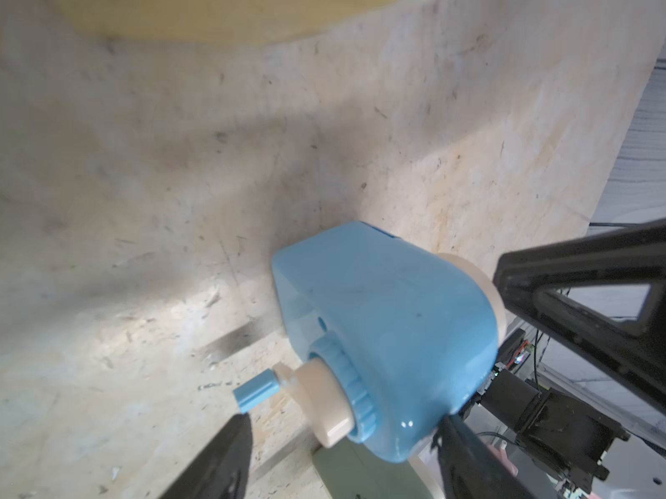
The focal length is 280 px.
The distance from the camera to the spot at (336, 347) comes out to 0.09 m.
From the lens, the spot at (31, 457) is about 0.10 m away.
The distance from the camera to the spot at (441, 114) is 0.16 m.
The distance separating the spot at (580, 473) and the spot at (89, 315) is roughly 0.45 m.
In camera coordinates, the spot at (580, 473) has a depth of 0.29 m.
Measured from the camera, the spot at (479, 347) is 0.10 m away.
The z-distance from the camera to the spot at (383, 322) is 0.09 m.
